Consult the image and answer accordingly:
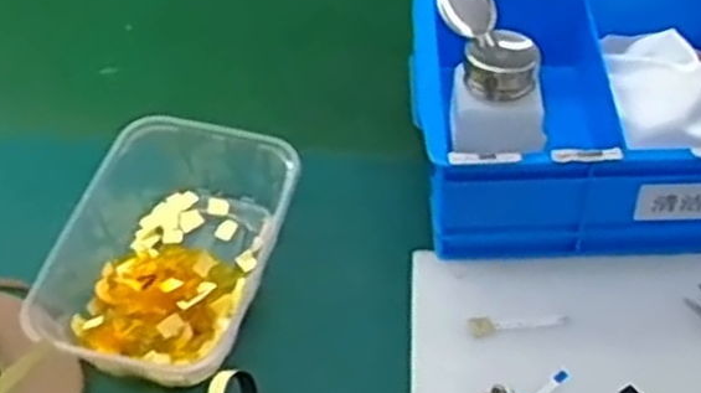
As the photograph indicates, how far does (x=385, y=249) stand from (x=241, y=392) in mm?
128

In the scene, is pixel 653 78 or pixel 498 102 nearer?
pixel 498 102

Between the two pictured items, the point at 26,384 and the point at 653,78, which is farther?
the point at 653,78

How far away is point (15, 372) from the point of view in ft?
1.782

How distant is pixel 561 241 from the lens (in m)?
0.569

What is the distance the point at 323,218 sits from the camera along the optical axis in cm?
60.7

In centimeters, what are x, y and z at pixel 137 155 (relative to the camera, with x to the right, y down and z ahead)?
(-12.6, -2.3, 60.9)

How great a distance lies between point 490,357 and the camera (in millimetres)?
537

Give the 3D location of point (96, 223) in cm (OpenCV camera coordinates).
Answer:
(-14.9, 1.8, 60.2)

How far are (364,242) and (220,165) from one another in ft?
0.338

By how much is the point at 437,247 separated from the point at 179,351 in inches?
6.33

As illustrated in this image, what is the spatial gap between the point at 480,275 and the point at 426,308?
3.8 centimetres

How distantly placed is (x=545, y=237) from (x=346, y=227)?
0.404 feet

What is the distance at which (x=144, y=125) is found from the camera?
2.005 feet

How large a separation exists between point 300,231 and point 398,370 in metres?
0.112

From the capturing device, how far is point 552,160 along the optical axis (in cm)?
52.5

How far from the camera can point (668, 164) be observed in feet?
1.711

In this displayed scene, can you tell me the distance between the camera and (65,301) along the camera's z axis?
0.573 m

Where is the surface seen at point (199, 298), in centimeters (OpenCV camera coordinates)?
(-8.3, 5.8, 55.3)

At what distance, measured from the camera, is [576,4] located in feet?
2.164
